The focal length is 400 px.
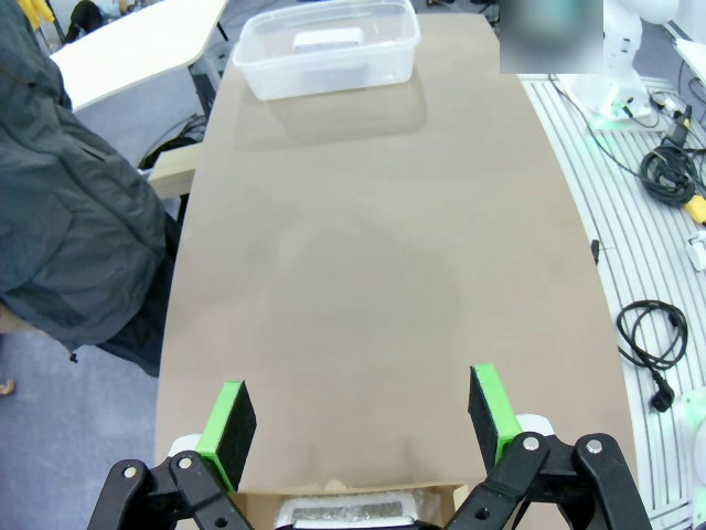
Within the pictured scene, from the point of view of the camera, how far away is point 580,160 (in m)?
0.725

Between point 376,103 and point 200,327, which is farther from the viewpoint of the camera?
point 376,103

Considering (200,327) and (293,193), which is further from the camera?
(293,193)

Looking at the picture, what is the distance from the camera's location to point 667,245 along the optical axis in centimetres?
61.7

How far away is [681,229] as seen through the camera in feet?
2.060

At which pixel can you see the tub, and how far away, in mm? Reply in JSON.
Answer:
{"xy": [255, 69], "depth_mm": 603}

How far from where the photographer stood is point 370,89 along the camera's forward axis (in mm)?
678

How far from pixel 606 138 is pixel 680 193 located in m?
0.212

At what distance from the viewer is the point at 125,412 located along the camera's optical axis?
1407 millimetres

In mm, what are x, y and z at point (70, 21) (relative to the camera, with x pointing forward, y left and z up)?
(2626, 2807, 2441)

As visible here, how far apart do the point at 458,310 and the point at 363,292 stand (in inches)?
4.74

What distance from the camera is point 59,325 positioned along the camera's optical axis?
519 mm

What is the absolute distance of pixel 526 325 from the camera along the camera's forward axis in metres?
0.459

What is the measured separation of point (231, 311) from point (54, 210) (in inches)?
11.73

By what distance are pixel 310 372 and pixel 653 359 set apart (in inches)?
20.84

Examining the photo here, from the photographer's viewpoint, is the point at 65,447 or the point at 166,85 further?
the point at 166,85

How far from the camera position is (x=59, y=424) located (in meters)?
1.395

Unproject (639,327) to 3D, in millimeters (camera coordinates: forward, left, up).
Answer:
(559, -479, -96)
